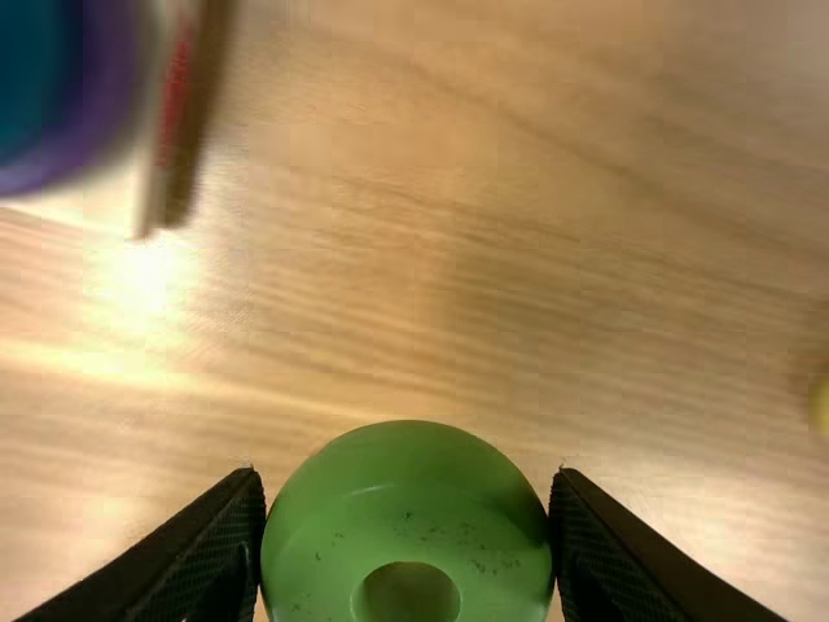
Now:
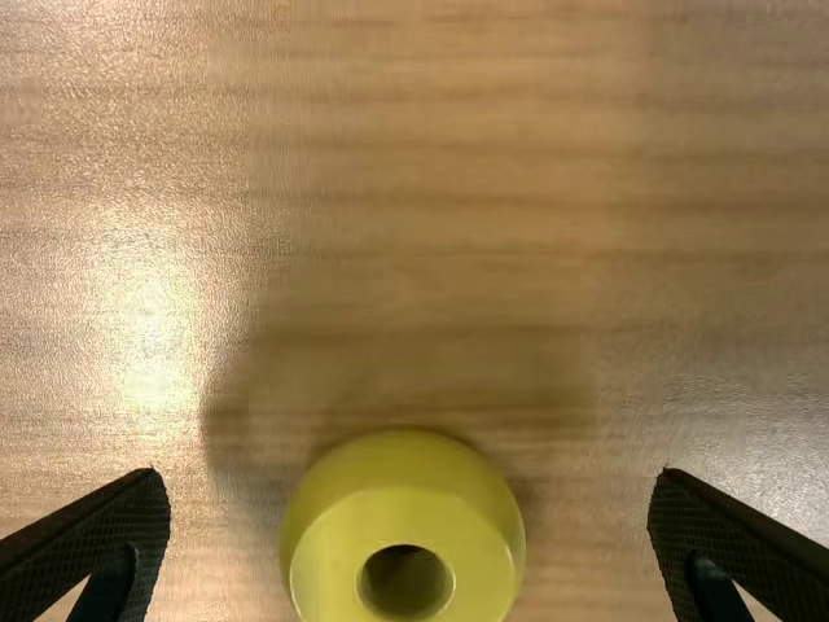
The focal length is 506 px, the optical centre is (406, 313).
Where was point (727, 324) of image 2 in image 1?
out of view
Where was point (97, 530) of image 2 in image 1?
on the gripper
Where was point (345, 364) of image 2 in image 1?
out of view
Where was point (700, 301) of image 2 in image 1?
out of view
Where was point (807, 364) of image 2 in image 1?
out of view
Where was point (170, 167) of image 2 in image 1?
out of view
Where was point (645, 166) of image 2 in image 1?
out of view
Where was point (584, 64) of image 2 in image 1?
out of view
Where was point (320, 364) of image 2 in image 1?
out of view
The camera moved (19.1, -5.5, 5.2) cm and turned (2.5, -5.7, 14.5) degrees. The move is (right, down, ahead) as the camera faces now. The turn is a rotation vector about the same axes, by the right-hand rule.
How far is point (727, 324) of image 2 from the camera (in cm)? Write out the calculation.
Same point in image 1: out of view, so can't triangulate
Depth by eye ≈ 10.2 cm
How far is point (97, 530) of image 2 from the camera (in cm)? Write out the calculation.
Same point in image 1: it moves with the camera, so can't triangulate
Depth by eye ≈ 7.5 cm
